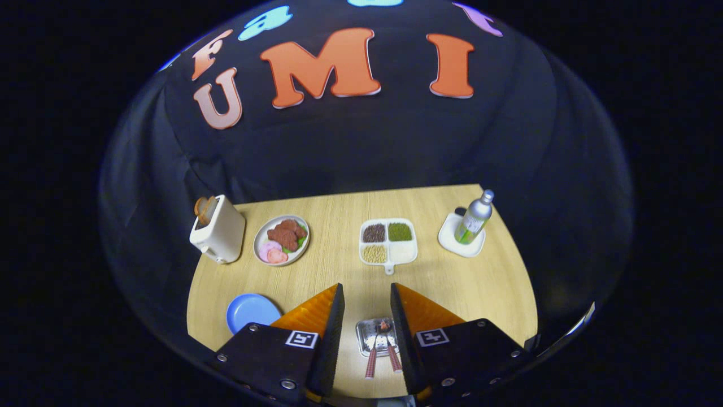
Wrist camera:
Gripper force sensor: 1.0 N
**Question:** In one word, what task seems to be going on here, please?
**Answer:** Cooking

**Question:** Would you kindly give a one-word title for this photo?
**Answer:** Tabletop

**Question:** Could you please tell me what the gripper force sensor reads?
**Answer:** 1.0 N

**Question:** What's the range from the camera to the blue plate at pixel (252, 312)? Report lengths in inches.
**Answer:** 13.7

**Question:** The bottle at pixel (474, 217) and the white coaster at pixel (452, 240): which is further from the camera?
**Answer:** white coaster

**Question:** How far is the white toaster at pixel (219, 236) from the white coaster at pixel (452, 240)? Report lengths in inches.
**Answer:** 27.0

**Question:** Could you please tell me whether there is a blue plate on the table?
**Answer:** Yes, there is a blue plate on the table.

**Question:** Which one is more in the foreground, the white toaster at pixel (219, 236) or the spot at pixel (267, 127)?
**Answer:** white toaster at pixel (219, 236)

